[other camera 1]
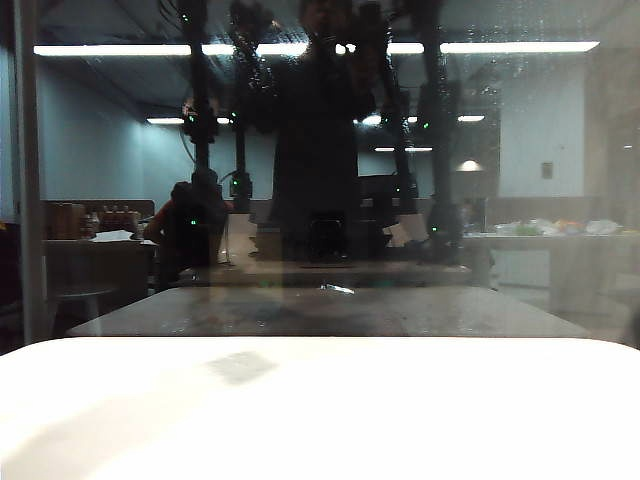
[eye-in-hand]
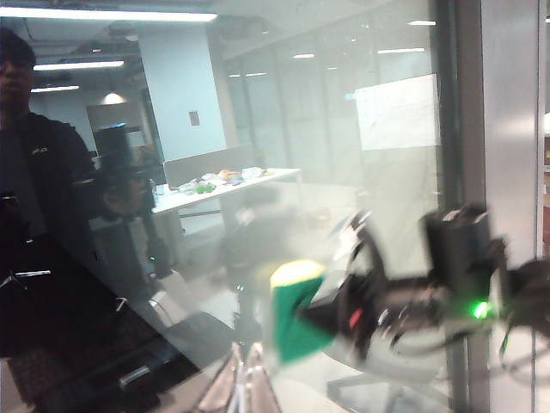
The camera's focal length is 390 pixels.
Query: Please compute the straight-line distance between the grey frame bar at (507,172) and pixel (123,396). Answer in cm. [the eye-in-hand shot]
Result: About 104.6 centimeters apart.
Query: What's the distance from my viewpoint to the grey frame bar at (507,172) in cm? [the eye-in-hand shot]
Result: That's 70.9 centimeters.
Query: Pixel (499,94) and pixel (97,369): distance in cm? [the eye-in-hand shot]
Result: About 122.8 centimeters apart.
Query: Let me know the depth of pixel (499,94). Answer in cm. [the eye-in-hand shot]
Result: Close to 65.9 centimeters.
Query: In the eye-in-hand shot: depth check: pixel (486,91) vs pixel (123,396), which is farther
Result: Pixel (123,396) is the more distant one.
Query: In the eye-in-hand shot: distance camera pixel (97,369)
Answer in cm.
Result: 115.1 centimeters, roughly.
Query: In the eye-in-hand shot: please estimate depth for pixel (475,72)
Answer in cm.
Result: It's 63.7 centimeters away.
